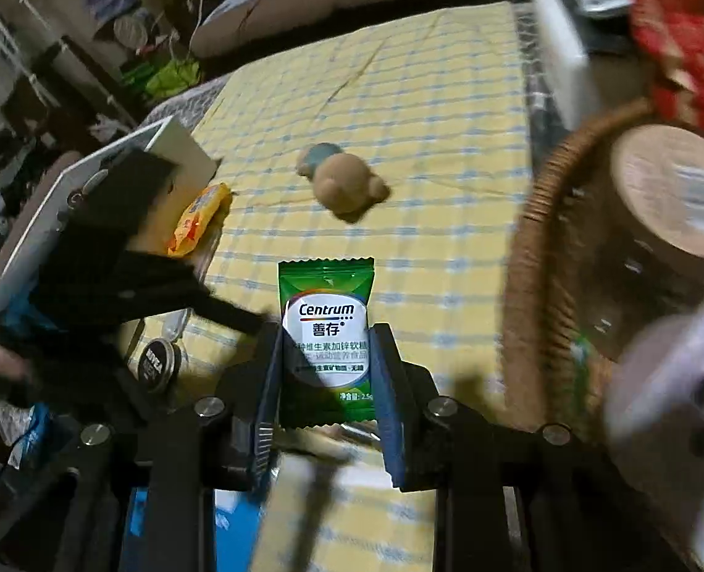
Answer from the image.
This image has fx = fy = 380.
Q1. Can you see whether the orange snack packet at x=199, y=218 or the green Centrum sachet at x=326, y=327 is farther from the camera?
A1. the orange snack packet

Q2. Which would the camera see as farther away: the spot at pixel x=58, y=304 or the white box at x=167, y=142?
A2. the white box at x=167, y=142

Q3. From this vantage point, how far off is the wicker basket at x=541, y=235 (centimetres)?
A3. 17.7 cm

